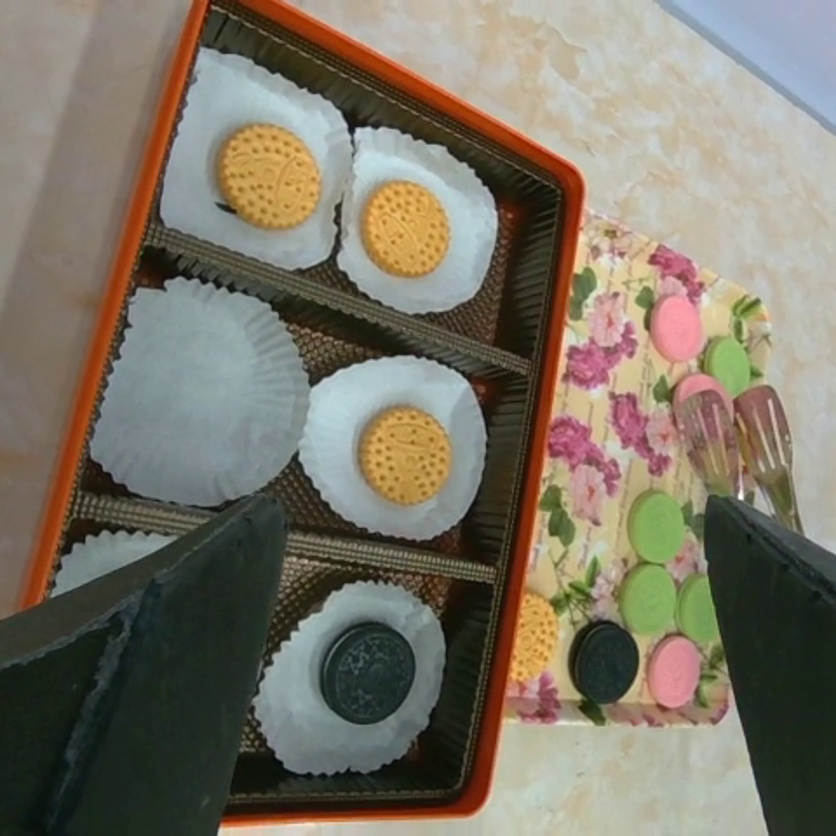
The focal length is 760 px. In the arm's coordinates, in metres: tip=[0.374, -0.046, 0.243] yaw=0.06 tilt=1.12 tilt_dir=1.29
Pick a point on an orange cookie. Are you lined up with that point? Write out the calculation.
Orange cookie: pixel (265, 161)
Where the gripper would land if lowered straight down: (205, 521)
Offset right in the picture ≈ 0.012 m
Offset up in the picture ≈ 0.163 m
Picture right, in the arm's axes = (cos(yaw), sin(yaw)) = (cos(0.06), sin(0.06)) = (0.998, 0.060)
Picture up, in the arm's axes = (-sin(yaw), cos(yaw)) = (-0.060, 0.998)
Move = offset right × picture right + offset up × picture up = 0.012 × (0.998, 0.060) + 0.163 × (-0.060, 0.998) = (0.002, 0.163) m
Goal = tip + move = (0.374, -0.046) + (0.002, 0.163) = (0.376, 0.117) m
Distance to move = √(0.002² + 0.163²) = 0.163 m
Lined up (within 0.02 m)? 0.163 ≥ 0.02, so no
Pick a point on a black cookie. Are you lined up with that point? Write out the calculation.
Black cookie: pixel (368, 669)
Where the gripper would land if lowered straight down: (205, 521)
Offset right in the picture ≈ 0.074 m
Offset up in the picture ≈ -0.069 m
Picture right, in the arm's axes = (cos(yaw), sin(yaw)) = (cos(0.06), sin(0.06)) = (0.998, 0.060)
Picture up, in the arm's axes = (-sin(yaw), cos(yaw)) = (-0.060, 0.998)
Move = offset right × picture right + offset up × picture up = 0.074 × (0.998, 0.060) + (-0.069) × (-0.060, 0.998) = (0.078, -0.064) m
Goal = tip + move = (0.374, -0.046) + (0.078, -0.064) = (0.452, -0.110) m
Distance to move = √(0.078² + (-0.064)²) = 0.101 m
Lined up (within 0.02 m)? 0.101 ≥ 0.02, so no
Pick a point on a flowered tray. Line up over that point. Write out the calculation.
Flowered tray: pixel (615, 453)
Where the gripper would land if lowered straight down: (205, 521)
Offset right in the picture ≈ 0.240 m
Offset up in the picture ≈ 0.043 m
Picture right, in the arm's axes = (cos(yaw), sin(yaw)) = (cos(0.06), sin(0.06)) = (0.998, 0.060)
Picture up, in the arm's axes = (-sin(yaw), cos(yaw)) = (-0.060, 0.998)
Move = offset right × picture right + offset up × picture up = 0.240 × (0.998, 0.060) + 0.043 × (-0.060, 0.998) = (0.237, 0.057) m
Goal = tip + move = (0.374, -0.046) + (0.237, 0.057) = (0.611, 0.011) m
Distance to move = √(0.237² + 0.057²) = 0.244 m
Already lined up (within 0.02 m)? 0.244 ≥ 0.02, so no
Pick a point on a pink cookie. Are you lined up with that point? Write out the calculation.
Pink cookie: pixel (676, 653)
Where the gripper would land if lowered straight down: (205, 521)
Offset right in the picture ≈ 0.293 m
Offset up in the picture ≈ -0.082 m
Picture right, in the arm's axes = (cos(yaw), sin(yaw)) = (cos(0.06), sin(0.06)) = (0.998, 0.060)
Picture up, in the arm's axes = (-sin(yaw), cos(yaw)) = (-0.060, 0.998)
Move = offset right × picture right + offset up × picture up = 0.293 × (0.998, 0.060) + (-0.082) × (-0.060, 0.998) = (0.297, -0.064) m
Goal = tip + move = (0.374, -0.046) + (0.297, -0.064) = (0.671, -0.110) m
Distance to move = √(0.297² + (-0.064)²) = 0.304 m
Lined up (within 0.02 m)? 0.304 ≥ 0.02, so no
